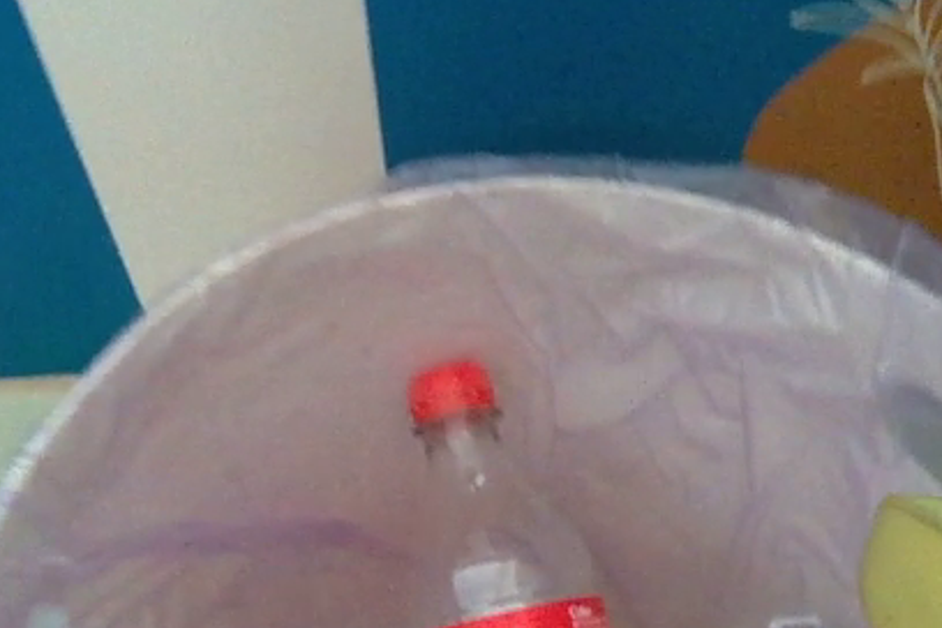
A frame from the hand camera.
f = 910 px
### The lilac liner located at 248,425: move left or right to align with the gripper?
right

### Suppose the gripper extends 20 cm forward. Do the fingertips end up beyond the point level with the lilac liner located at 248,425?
Yes.

